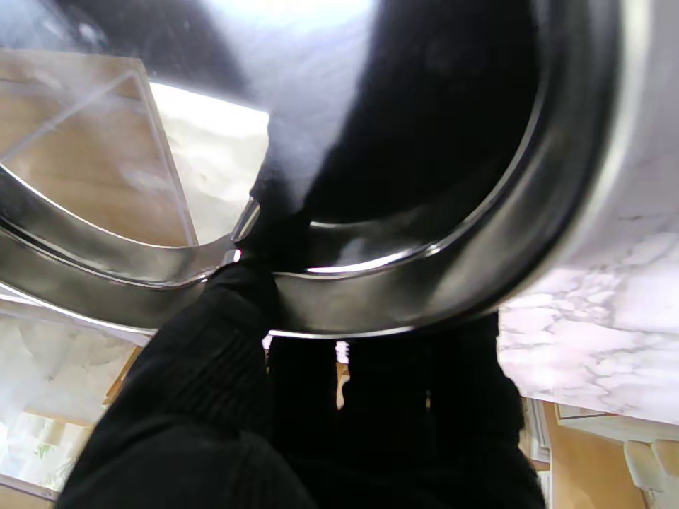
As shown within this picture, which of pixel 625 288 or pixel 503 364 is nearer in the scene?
pixel 625 288

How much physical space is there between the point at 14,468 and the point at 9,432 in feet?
0.21

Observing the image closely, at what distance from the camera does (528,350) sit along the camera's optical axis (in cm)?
24.4

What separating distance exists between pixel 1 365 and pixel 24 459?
0.625 ft

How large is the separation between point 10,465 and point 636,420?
1.06 metres

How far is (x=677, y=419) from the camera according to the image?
1.202ft

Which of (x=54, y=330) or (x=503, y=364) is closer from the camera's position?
(x=503, y=364)

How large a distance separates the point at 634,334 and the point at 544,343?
1.72 inches

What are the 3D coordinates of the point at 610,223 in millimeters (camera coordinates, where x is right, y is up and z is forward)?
(73, 8, 114)

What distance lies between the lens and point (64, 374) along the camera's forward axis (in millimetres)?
645

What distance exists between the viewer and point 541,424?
2.179 ft

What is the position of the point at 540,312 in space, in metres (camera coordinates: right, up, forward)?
(0.089, -0.026, 0.183)

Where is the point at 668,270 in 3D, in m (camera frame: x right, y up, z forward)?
(0.101, -0.005, 0.132)

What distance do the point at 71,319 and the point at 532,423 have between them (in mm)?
853

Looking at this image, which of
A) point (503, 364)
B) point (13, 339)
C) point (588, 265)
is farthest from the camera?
point (13, 339)

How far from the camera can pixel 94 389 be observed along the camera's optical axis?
0.64 metres

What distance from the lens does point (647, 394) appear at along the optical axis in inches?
11.72

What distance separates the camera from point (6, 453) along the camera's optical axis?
574 millimetres

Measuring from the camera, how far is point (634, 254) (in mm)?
127

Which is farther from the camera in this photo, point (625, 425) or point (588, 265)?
point (625, 425)

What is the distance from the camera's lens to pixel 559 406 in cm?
68.4

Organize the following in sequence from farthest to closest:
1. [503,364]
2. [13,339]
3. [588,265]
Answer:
[13,339] → [503,364] → [588,265]

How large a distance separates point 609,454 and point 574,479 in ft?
0.27
